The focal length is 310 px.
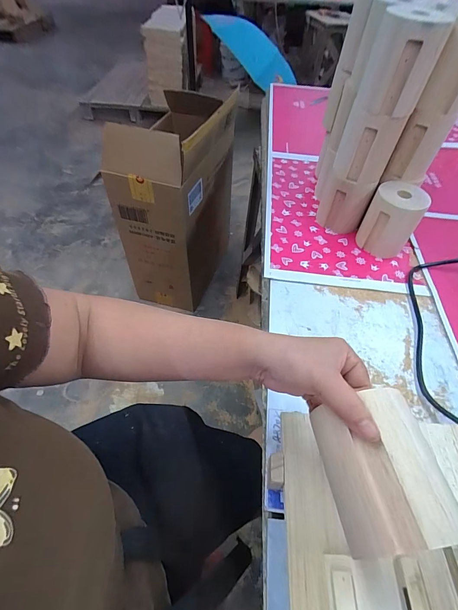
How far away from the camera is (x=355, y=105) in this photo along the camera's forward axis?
18.87 inches

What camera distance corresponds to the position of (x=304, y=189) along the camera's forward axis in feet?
2.211

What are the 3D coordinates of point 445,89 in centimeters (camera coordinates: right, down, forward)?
(30.0, -29.9, 43.7)

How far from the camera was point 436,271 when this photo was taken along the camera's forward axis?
52.8 cm

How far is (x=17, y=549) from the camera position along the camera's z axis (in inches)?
5.60

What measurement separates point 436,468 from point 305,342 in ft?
0.403

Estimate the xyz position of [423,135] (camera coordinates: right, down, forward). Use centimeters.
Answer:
(29.8, -25.9, 48.2)

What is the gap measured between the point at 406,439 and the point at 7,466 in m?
0.244

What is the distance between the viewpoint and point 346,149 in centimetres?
51.8

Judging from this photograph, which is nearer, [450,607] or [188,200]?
[450,607]

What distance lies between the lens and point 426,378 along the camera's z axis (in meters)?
0.410

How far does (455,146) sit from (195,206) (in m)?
0.734

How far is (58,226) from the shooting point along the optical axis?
64.50 inches

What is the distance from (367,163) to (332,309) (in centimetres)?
23.5

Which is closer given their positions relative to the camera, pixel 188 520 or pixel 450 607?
pixel 450 607

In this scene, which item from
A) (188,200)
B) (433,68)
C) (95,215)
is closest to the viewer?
(433,68)

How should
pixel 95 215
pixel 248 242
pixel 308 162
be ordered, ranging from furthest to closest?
pixel 95 215 > pixel 248 242 > pixel 308 162

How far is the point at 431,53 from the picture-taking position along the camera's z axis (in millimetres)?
389

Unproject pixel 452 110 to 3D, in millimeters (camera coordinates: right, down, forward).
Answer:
(322, -280, 453)

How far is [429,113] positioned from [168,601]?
673 mm

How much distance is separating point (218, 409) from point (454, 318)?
2.524ft

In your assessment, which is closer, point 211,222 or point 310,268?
point 310,268

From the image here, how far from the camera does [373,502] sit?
20.9cm
